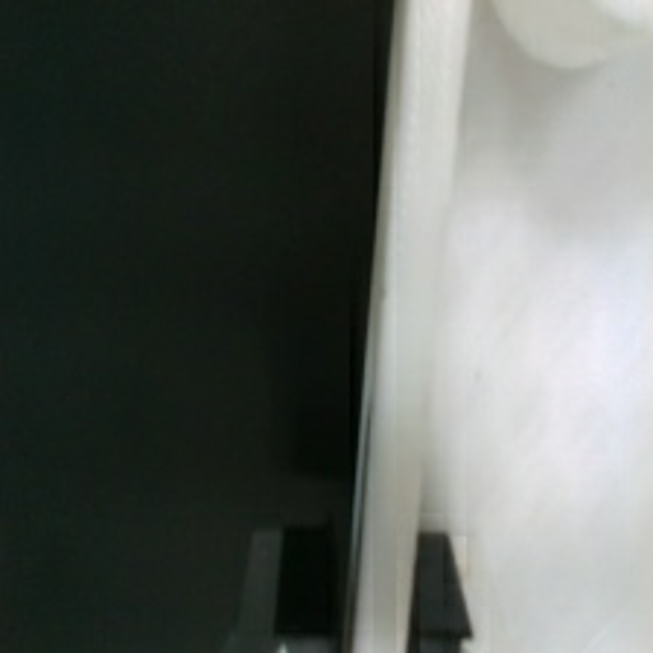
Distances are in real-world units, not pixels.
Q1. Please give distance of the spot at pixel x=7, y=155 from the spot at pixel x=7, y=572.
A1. Around 2.2 in.

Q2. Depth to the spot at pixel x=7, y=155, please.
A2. It's 3.8 in away.

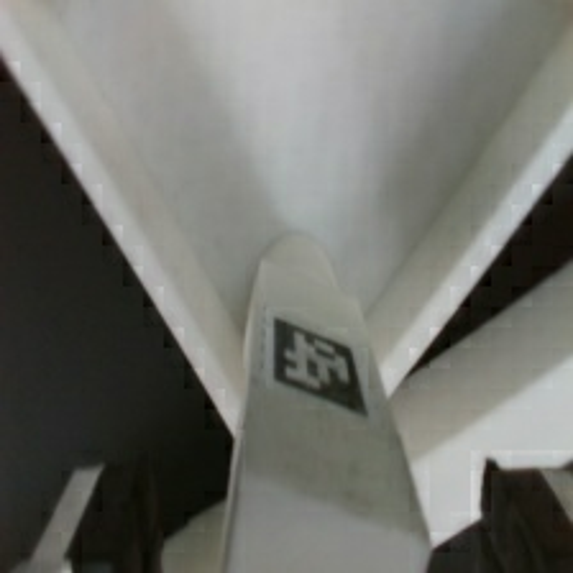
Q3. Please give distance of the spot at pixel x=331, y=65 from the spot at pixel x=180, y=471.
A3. Around 4.2 in.

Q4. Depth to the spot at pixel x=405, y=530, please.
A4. It's 2.4 in away.

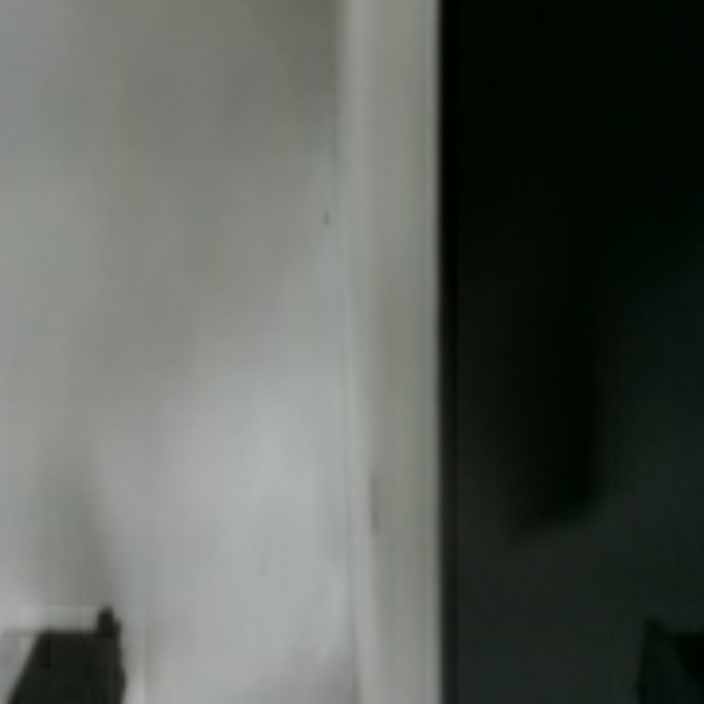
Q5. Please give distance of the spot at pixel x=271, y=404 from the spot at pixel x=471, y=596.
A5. Around 1.6 in.

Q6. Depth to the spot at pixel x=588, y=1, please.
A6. It's 3.5 in away.

